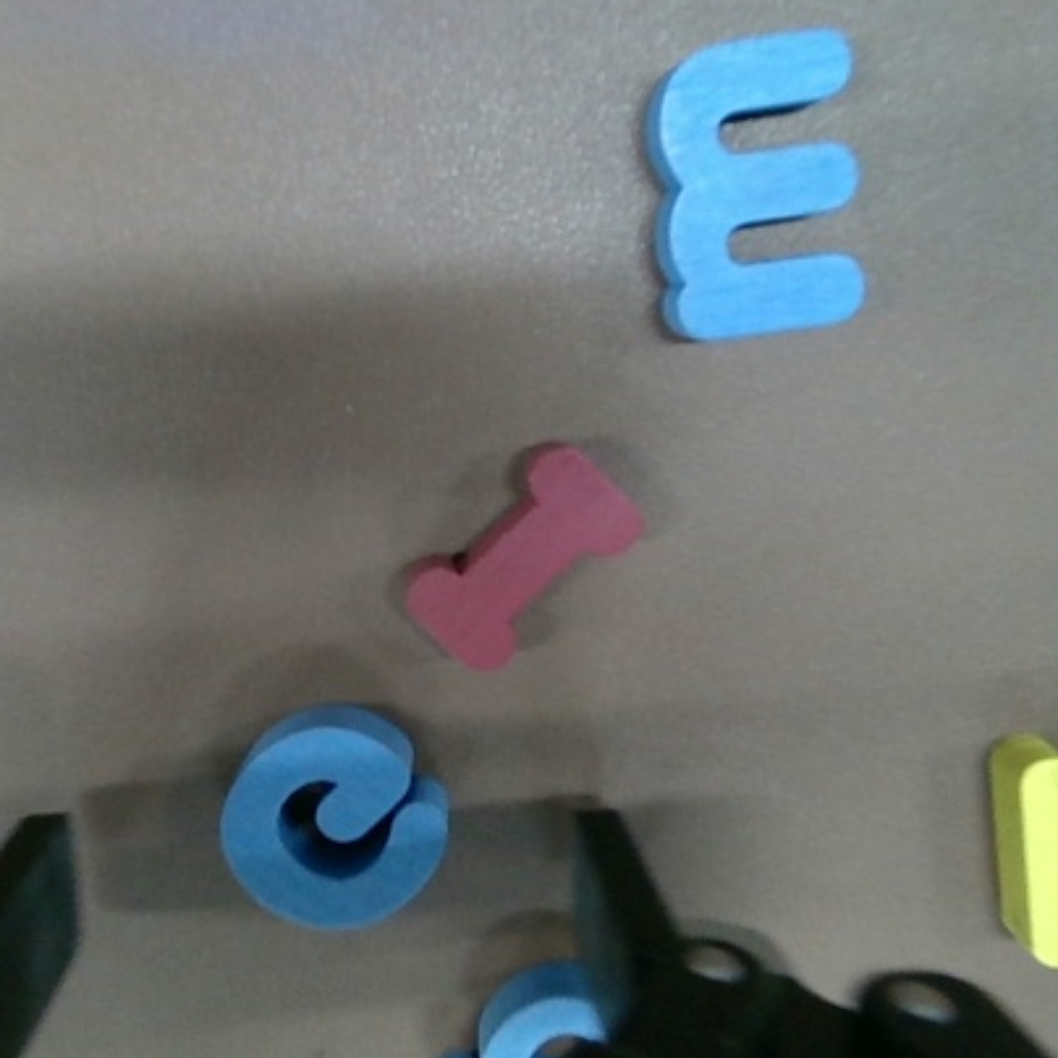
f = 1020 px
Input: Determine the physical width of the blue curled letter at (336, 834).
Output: 1.2 inches
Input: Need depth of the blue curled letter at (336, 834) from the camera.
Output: 5.7 inches
